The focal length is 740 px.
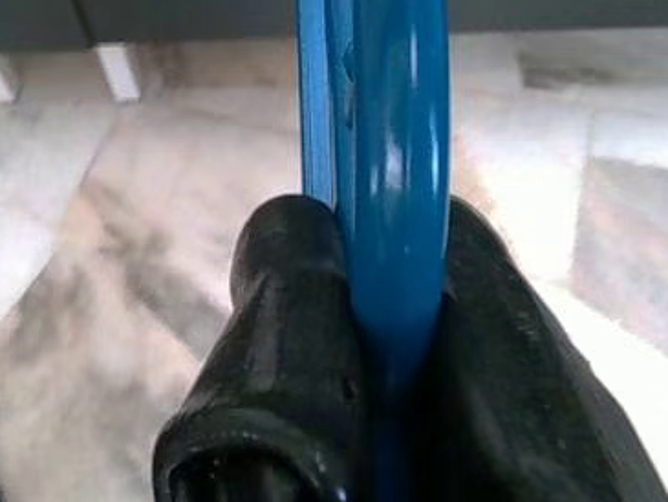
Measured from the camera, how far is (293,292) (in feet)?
0.221

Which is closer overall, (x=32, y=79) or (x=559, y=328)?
(x=559, y=328)

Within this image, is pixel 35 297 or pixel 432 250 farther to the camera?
pixel 35 297

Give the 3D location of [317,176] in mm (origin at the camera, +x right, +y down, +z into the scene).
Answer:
(-2, -11, 105)

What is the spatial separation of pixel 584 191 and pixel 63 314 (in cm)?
67.6

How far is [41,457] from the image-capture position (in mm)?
820

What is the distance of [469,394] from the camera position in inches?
2.43

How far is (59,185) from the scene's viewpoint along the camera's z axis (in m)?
0.987

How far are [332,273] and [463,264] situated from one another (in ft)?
0.041

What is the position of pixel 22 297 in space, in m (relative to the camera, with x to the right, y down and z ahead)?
(-0.398, 0.061, 0.910)

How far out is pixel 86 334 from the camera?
890 millimetres

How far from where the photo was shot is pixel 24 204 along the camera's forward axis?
3.190ft

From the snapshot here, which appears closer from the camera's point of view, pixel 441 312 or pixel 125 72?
pixel 441 312

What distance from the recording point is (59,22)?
78.6 cm

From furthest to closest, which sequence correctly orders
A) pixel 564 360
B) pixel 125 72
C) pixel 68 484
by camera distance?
pixel 125 72 > pixel 68 484 > pixel 564 360

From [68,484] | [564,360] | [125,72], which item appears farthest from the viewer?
[125,72]

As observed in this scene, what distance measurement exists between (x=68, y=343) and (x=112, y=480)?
17.5 centimetres

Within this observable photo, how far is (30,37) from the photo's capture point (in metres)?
0.801

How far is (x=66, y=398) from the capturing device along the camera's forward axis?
0.854 m

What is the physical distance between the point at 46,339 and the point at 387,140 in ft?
2.972

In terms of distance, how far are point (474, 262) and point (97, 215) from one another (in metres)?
0.954

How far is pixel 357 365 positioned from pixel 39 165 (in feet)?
3.402

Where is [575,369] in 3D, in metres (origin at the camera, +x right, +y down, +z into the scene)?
(0.020, 0.010, 0.065)
